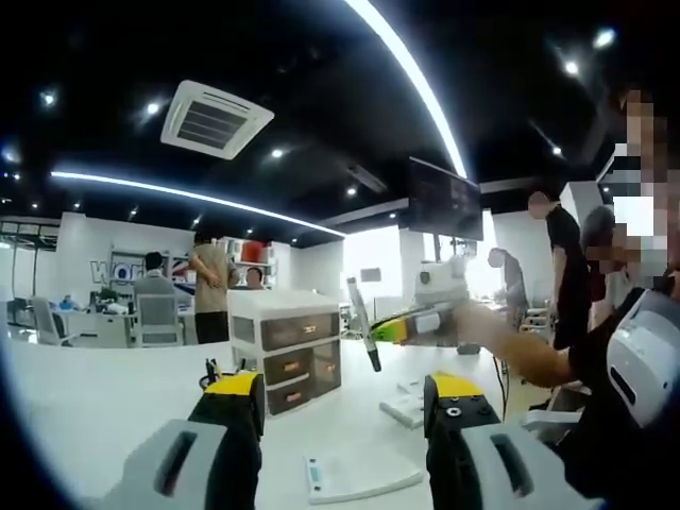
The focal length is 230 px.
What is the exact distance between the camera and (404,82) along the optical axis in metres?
1.573

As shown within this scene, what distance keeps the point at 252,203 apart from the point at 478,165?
429.4 cm

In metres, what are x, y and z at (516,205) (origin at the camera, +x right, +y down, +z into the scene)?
(3.643, -1.347, 3.546)

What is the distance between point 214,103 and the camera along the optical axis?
1.193 metres

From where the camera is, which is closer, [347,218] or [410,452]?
[410,452]

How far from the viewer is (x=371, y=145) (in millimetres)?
2722

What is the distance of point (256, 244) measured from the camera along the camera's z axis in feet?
18.688

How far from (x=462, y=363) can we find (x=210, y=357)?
2.970ft

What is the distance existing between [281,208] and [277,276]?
1967 millimetres

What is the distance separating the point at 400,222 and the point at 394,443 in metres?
5.415

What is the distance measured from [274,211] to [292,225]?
89.0 centimetres

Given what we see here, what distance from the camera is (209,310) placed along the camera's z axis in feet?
5.446

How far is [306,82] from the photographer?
1.578 meters

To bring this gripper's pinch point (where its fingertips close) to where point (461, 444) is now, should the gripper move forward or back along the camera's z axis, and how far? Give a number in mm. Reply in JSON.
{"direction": "back", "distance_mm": 77}

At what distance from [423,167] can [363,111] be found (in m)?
1.730

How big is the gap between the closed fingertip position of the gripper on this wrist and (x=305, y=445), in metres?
0.286

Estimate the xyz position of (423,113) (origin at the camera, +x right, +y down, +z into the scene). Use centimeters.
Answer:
(91.7, -180.3, 200.8)

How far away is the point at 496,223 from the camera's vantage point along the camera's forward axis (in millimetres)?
3865

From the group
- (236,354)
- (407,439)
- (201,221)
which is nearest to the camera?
(407,439)

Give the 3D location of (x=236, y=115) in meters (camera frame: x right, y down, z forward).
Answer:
(-0.910, -1.306, 1.405)

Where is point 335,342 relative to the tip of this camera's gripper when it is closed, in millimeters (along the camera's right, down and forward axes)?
(-19, 128, 403)

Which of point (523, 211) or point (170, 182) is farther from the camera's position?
point (523, 211)

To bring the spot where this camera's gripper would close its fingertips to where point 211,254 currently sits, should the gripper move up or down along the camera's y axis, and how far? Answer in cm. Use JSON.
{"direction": "up", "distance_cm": 18.5}

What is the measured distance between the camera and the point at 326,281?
229.74 inches

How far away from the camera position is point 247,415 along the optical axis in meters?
0.071

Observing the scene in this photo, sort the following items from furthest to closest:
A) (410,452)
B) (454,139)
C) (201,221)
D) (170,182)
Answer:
(201,221)
(170,182)
(454,139)
(410,452)

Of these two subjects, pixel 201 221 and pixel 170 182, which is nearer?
pixel 170 182
